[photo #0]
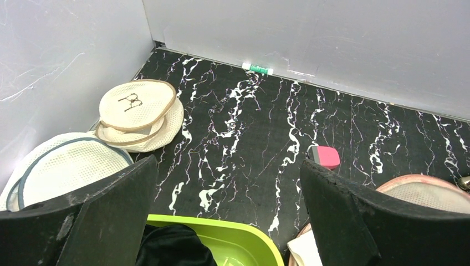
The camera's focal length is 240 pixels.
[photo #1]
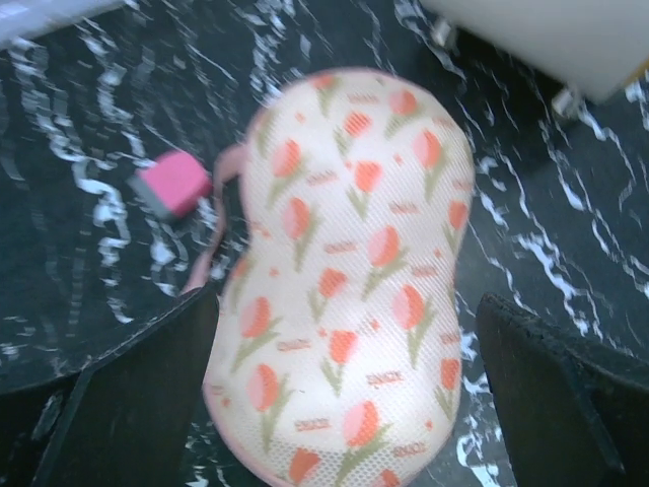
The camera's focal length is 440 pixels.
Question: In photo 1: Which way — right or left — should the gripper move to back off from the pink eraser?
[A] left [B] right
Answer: [B]

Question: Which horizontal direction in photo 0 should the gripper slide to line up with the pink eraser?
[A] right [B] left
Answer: [A]

